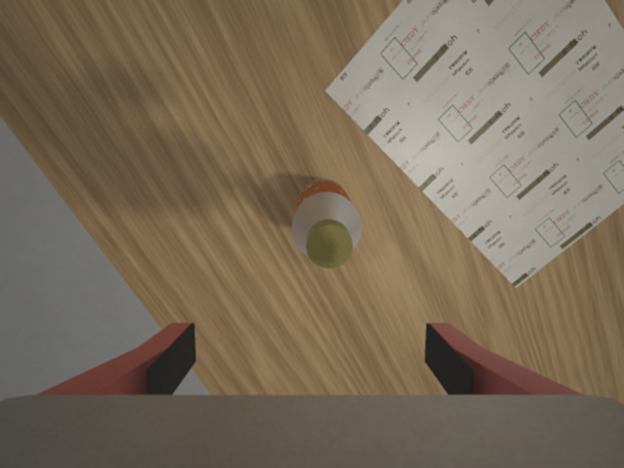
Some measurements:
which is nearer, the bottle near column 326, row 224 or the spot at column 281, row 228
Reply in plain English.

Closer: the bottle near column 326, row 224

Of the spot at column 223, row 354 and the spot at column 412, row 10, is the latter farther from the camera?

No.

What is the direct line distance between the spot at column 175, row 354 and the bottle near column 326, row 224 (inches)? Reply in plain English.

Straight line: 4.5 inches.

